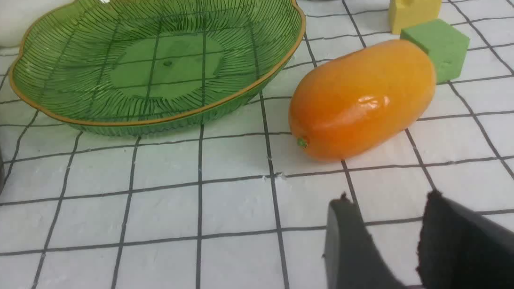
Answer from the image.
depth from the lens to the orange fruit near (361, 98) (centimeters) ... 24.9
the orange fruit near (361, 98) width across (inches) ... 2.3
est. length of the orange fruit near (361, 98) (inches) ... 4.1
